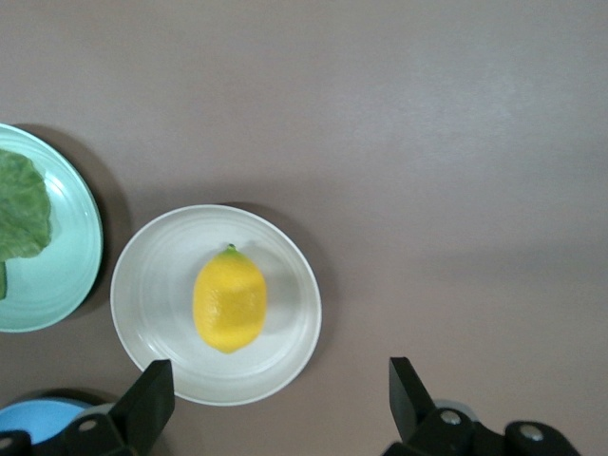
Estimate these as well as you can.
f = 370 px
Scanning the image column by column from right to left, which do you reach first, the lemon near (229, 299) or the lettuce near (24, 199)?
the lemon
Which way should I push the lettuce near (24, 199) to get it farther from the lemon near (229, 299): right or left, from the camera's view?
left
